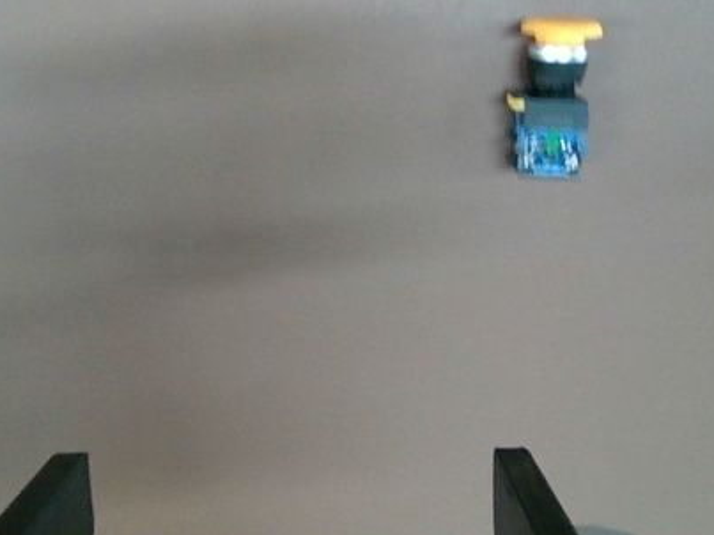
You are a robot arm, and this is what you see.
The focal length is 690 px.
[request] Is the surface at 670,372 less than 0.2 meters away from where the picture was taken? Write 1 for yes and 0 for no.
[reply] 0
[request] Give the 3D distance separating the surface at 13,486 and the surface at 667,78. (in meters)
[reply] About 0.472 meters.
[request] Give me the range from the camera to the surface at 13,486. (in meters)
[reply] About 0.456 meters.
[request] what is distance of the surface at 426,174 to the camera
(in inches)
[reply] About 14.9 inches.
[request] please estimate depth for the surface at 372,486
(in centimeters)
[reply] About 45.6 centimeters.
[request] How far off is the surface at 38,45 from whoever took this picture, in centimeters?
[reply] About 35.2 centimeters.
